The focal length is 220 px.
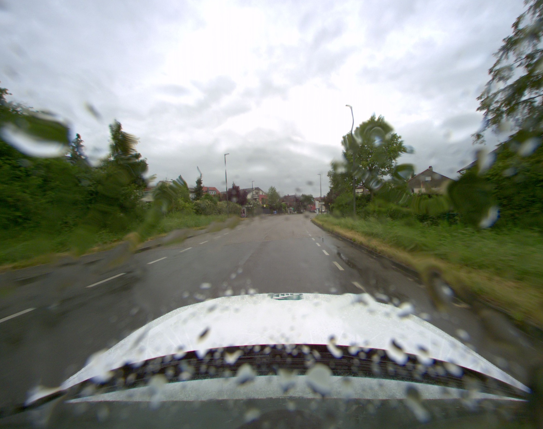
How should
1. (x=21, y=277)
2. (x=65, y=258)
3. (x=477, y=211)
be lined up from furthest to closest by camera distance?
(x=477, y=211), (x=65, y=258), (x=21, y=277)

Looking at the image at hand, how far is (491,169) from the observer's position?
7717 mm

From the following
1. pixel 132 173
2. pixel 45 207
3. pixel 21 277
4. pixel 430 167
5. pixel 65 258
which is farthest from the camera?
pixel 430 167

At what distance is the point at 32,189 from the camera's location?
9.34 metres

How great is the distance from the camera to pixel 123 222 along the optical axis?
1261 centimetres

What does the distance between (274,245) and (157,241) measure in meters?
5.96

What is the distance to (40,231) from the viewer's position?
8.82 metres

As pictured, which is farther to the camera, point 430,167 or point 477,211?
point 430,167

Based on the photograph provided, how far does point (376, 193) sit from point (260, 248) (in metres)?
22.2

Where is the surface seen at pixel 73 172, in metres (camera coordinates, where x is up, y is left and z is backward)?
(2.35, 11.06, -12.93)

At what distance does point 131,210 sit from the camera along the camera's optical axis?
1333 centimetres

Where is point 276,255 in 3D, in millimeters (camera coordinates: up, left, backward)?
(-1388, -193, -7621)

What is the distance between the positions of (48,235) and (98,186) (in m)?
4.09

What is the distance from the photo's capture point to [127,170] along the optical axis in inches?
623

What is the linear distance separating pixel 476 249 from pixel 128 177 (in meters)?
16.3

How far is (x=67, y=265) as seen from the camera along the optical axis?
615cm

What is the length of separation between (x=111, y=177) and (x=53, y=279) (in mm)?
9253

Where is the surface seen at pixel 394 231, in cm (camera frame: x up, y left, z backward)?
(-52, -391, -685)

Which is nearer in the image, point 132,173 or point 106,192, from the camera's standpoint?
point 106,192

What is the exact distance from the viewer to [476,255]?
13.9 feet

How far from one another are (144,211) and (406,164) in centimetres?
2709

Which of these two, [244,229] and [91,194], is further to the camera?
[244,229]

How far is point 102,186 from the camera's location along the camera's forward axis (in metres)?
12.7
